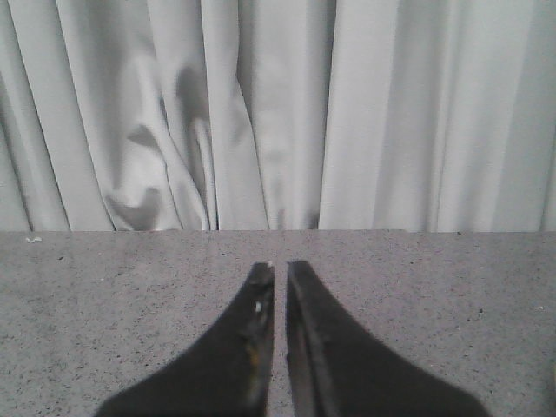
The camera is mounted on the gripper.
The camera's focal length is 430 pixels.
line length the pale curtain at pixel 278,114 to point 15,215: 0.429 metres
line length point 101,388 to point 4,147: 0.423 metres
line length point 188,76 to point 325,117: 0.201 metres
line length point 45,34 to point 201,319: 0.410 metres
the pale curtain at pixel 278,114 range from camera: 0.618 metres
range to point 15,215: 0.658 metres
